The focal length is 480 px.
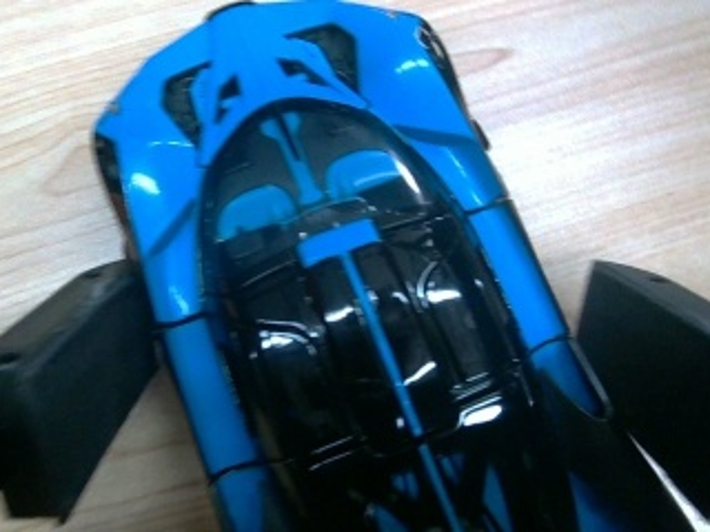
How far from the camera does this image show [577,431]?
2.92 inches

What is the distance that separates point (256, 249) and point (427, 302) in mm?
27

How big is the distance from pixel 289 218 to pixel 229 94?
26 mm

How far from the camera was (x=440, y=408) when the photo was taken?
6.7cm

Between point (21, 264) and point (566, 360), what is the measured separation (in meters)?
0.110

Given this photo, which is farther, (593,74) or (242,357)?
(593,74)

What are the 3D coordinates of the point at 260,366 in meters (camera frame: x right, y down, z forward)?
(-0.014, 0.015, 0.068)

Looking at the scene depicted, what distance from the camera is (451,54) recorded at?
116 mm

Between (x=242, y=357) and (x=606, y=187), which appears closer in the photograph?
(x=242, y=357)

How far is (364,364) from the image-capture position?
6.7 cm

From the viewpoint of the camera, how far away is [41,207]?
103 millimetres

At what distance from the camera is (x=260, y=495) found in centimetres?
7.0

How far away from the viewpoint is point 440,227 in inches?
2.92

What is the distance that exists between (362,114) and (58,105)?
7.8 centimetres

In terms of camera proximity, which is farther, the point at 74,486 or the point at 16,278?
the point at 16,278

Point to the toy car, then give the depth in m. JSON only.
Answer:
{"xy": [347, 300], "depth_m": 0.068}

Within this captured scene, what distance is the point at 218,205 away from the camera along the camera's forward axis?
0.250 feet

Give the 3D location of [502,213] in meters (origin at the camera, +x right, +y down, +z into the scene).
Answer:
(0.024, -0.009, 0.081)
